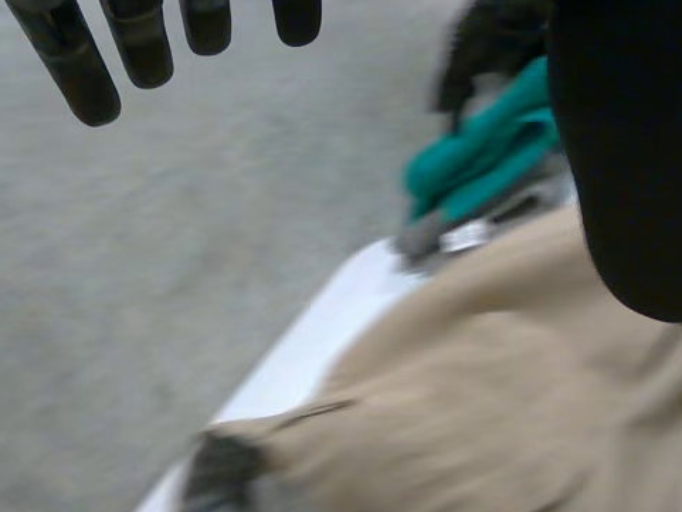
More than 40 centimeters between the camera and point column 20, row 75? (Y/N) Y
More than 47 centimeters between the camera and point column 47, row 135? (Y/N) Y
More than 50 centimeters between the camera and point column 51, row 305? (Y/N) Y
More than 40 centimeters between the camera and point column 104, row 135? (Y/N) Y
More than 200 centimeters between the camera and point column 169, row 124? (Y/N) N
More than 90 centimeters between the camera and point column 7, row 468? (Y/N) N
